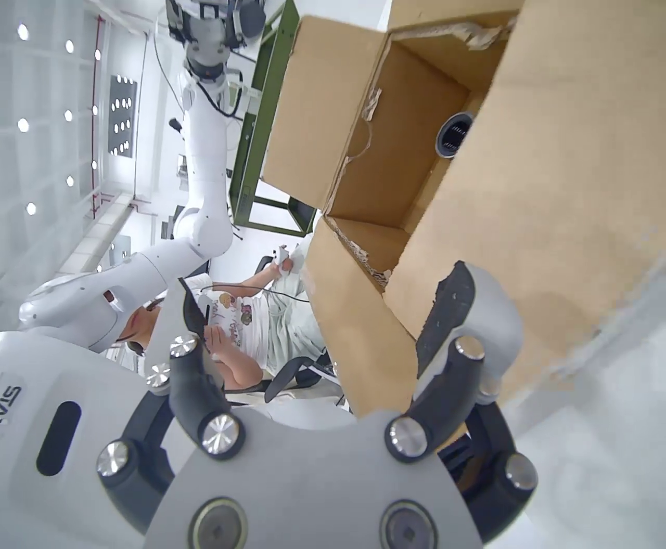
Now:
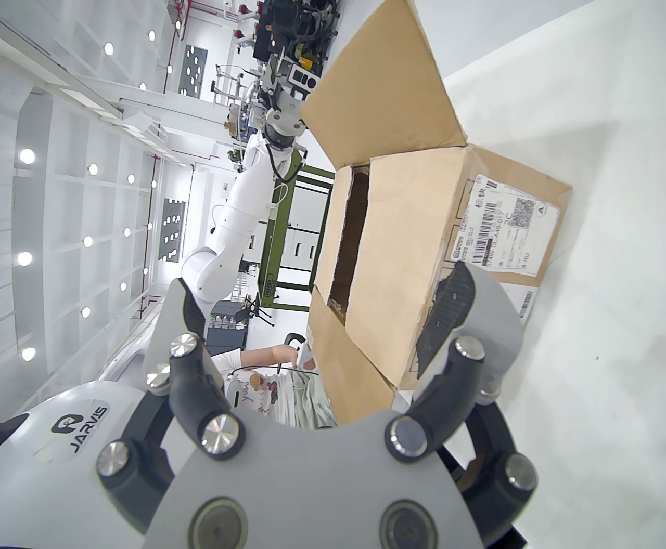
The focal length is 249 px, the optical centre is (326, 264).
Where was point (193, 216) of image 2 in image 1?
[148, 102]
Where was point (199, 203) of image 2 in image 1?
[154, 86]
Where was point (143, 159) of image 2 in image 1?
[84, 21]
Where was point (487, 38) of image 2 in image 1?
out of view
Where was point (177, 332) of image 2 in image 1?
on the gripper
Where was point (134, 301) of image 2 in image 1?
[85, 199]
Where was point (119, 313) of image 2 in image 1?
[70, 212]
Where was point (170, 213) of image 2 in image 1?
[119, 95]
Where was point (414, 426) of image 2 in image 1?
on the gripper
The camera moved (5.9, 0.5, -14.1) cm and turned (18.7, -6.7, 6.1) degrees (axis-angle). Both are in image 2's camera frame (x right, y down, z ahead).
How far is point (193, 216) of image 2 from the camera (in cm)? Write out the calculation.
Same point in image 1: (148, 102)
Lens distortion: too large to triangulate
Depth: about 666.4 cm
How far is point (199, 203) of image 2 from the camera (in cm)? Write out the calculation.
Same point in image 1: (154, 86)
Lens distortion: too large to triangulate
Depth: about 662.8 cm
